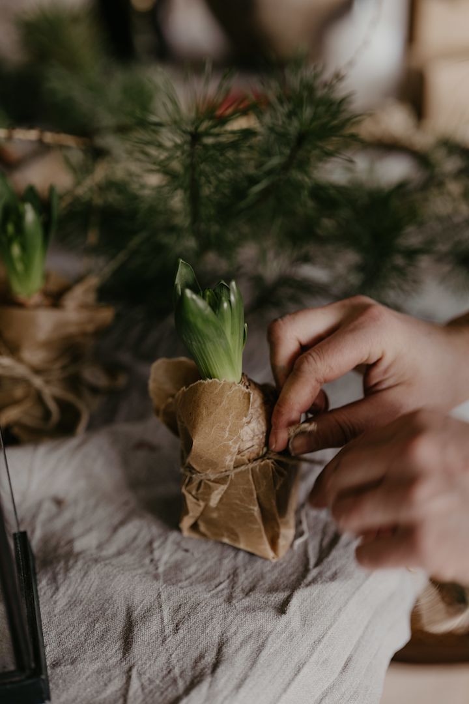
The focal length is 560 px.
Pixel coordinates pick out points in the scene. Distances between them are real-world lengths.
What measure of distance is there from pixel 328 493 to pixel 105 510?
0.59 ft

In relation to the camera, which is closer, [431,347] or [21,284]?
[431,347]

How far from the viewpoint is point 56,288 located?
1.69 ft

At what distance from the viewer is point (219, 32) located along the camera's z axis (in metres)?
1.11

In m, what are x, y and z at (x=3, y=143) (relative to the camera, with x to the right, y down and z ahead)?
(-0.30, -0.27, 0.72)

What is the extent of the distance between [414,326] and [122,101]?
547 mm

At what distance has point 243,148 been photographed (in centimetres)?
48

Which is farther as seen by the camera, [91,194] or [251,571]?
[91,194]

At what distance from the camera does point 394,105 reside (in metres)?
0.95

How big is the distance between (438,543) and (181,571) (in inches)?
6.6

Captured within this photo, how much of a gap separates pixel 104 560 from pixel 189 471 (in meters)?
0.09

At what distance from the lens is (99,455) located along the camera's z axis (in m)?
0.45

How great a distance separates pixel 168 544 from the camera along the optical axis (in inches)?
15.0

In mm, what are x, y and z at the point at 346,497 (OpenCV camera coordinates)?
(62, 79, 306)

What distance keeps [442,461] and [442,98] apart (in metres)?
0.94

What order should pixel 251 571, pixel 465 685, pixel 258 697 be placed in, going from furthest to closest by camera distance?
pixel 465 685 → pixel 251 571 → pixel 258 697

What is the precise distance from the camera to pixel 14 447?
1.50 ft

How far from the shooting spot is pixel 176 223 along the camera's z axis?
57 centimetres

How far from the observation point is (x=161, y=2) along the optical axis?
3.69 feet

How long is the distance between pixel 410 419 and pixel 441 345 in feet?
0.37

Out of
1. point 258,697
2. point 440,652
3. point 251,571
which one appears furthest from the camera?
point 440,652

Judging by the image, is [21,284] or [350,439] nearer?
[350,439]

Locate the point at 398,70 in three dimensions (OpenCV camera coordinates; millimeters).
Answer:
(329, -563, 1118)
